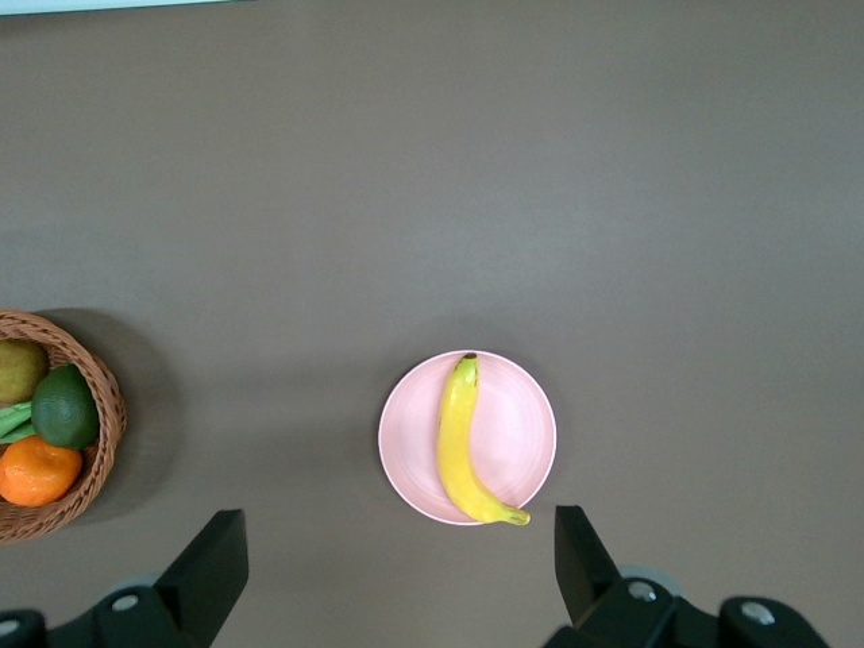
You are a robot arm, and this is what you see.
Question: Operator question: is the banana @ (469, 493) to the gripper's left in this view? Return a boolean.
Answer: false

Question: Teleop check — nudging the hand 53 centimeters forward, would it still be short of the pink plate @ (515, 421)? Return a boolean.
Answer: false

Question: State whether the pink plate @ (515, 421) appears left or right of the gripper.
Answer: right

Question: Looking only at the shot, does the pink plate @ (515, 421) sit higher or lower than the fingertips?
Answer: higher

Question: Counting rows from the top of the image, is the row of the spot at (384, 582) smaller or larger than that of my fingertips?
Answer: larger

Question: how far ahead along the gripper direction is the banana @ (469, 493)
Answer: 383 millimeters

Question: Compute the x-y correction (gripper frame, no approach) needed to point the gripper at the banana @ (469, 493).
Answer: 51 millimeters to the right, then 167 millimeters down

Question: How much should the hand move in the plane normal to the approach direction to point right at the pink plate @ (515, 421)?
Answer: 105 millimeters to the right, then 98 millimeters down

